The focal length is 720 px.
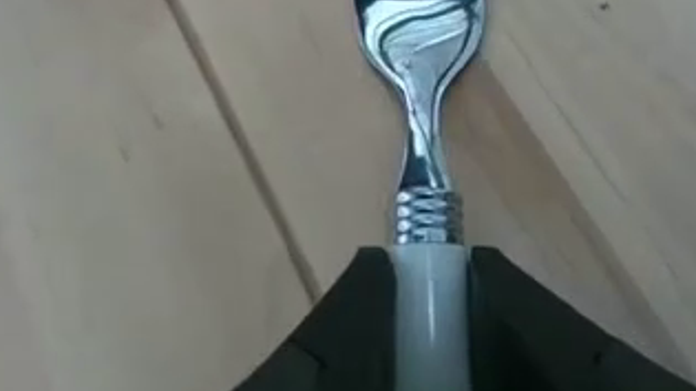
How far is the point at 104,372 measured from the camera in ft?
0.312

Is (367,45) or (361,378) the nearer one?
(361,378)

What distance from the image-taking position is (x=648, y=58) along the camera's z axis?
0.102 m

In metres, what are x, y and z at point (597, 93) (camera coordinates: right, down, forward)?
(0.036, -0.015, 0.101)

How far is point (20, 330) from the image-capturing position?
0.320 feet

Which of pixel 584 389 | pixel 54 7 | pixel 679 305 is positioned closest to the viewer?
pixel 584 389

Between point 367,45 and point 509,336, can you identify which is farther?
point 367,45

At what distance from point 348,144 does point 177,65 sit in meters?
0.029

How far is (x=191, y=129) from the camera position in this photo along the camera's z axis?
104mm

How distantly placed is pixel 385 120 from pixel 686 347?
50 millimetres

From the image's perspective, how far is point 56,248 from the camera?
101mm

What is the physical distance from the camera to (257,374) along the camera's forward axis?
68mm

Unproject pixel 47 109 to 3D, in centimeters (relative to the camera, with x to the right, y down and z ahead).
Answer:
(-4.5, -1.3, 10.7)

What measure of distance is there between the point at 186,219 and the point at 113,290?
0.044 ft

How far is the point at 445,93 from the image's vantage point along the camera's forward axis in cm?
10.0

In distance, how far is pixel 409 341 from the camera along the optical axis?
0.302 ft

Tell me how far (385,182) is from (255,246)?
2.0cm

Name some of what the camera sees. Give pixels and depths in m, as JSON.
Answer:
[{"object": "white-handled fork", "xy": [420, 25], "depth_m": 0.102}]
